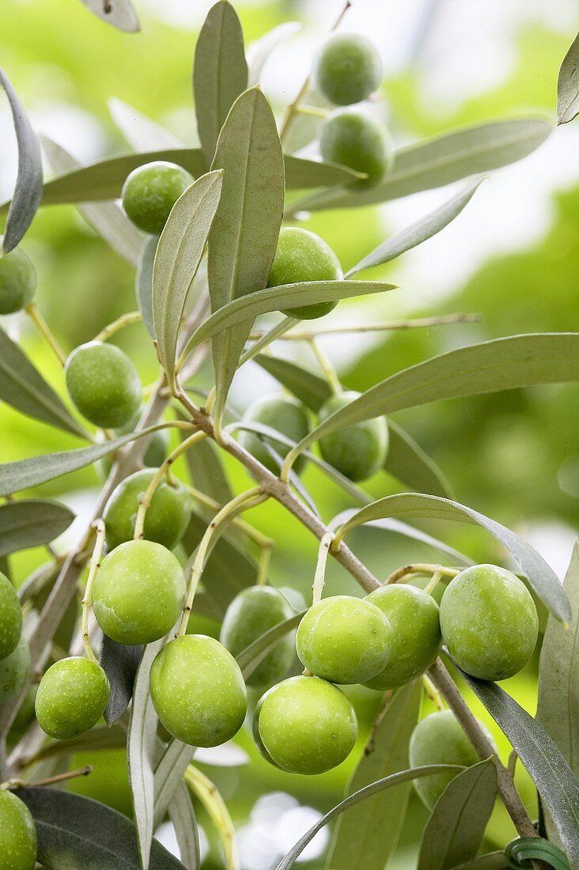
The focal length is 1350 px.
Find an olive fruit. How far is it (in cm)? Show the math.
Position in the image: (198, 690)
Opposite edges: (179, 637), (217, 746)
Apparent size = √((217 - 179)² + (746 - 637)²) = 115 px
Actual size ≈ 2.1 cm
Distance from the camera = focal length · actual size / apparent size = 1350 · 2.1 / 115 = 24.7 cm
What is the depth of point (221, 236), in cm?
26.7
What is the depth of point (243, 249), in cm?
26.7
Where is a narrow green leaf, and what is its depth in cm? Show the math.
Position in the image: (472, 516)
Opposite edges: (378, 499), (566, 595)
Apparent size = √((566 - 378)² + (595 - 499)²) = 211 px
Actual size ≈ 3.8 cm
Distance from the camera = focal length · actual size / apparent size = 1350 · 3.8 / 211 = 24.3 cm
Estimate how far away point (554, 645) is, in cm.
27.6
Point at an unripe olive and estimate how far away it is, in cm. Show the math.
Position in the image: (489, 622)
Opposite edges: (476, 565), (501, 678)
Apparent size = √((501 - 476)² + (678 - 565)²) = 116 px
Actual size ≈ 2.2 cm
Distance from the camera = focal length · actual size / apparent size = 1350 · 2.2 / 116 = 25.6 cm
